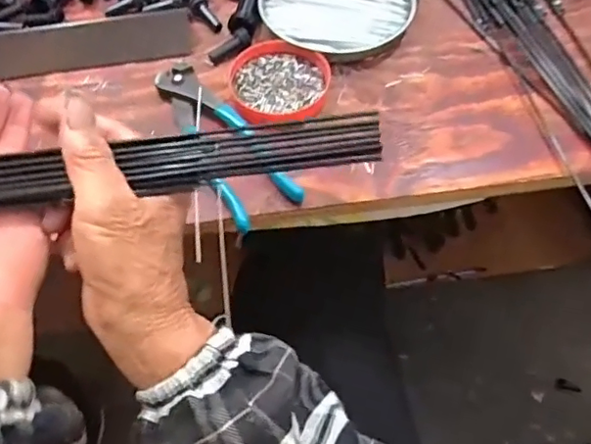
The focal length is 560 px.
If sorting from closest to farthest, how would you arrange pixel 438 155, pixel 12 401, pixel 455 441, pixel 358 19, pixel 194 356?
pixel 12 401 → pixel 194 356 → pixel 438 155 → pixel 358 19 → pixel 455 441

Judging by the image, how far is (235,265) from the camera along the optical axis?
22.39 inches

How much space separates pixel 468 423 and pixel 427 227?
0.391 m

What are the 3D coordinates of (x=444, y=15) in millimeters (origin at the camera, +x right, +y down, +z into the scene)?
(133, -185, 503)

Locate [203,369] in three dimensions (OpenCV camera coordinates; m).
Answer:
(-0.045, 0.071, 0.272)

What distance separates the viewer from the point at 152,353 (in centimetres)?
27.2

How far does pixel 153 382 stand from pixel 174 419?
0.90 inches

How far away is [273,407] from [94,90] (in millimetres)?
328

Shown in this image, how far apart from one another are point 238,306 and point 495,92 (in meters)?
0.321

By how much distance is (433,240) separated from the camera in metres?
1.233

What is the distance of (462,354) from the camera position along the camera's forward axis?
1.125 meters

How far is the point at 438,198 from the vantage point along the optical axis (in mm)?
412

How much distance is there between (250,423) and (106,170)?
0.448 ft

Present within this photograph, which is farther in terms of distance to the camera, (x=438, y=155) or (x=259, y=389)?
(x=438, y=155)

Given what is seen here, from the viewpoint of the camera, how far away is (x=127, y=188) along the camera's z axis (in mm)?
272

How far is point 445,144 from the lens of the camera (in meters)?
0.430

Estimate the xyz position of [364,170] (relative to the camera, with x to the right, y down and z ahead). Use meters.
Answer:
(0.050, -0.038, 0.414)

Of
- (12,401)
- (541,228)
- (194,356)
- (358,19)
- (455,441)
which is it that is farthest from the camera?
(541,228)

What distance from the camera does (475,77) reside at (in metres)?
0.464

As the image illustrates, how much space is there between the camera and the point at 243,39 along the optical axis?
1.543ft

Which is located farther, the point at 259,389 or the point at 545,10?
the point at 545,10

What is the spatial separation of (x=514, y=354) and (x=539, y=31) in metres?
0.765

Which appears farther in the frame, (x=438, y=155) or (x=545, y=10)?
(x=545, y=10)
